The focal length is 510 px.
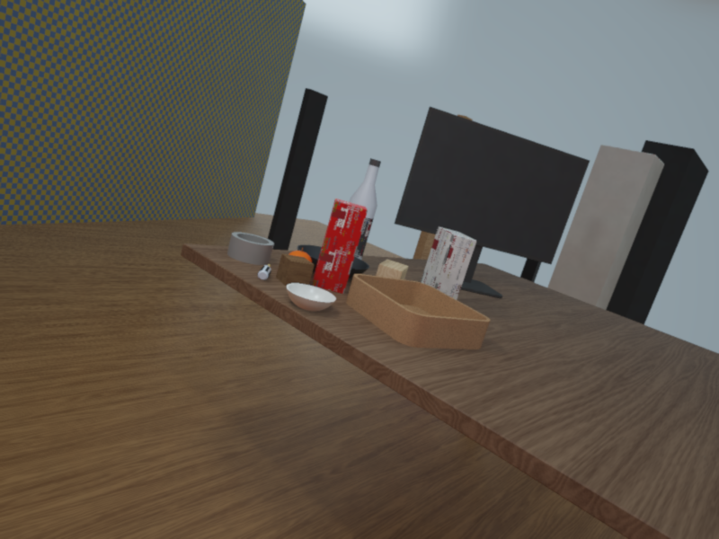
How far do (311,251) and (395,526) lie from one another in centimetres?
88.8

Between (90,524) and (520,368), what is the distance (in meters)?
1.093

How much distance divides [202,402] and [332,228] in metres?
1.141

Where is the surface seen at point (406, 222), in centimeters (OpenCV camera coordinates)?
(14.3, -14.3, 156.0)

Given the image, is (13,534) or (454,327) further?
(13,534)

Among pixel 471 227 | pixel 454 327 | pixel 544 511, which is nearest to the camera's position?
pixel 454 327

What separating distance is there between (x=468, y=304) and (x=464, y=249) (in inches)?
10.45

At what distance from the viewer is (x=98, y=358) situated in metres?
2.020

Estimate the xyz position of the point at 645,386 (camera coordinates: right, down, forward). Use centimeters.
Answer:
(61.5, 25.2, 110.5)

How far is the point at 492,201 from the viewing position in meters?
1.606

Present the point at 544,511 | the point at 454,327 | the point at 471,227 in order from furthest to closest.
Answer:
the point at 544,511
the point at 471,227
the point at 454,327

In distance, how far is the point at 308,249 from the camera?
1.334 metres

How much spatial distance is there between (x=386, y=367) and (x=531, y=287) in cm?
138.6

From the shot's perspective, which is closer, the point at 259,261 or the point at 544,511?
the point at 259,261

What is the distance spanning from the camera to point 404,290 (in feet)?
3.847

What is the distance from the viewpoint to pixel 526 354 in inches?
42.74

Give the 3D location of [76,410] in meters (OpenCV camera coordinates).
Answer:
(-0.916, 0.459, 1.667)

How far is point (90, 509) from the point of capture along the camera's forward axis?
1299 mm

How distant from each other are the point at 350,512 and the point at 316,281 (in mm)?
840

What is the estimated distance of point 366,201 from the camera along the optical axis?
135.0cm

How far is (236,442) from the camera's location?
174.8cm

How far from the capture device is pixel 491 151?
5.121 feet
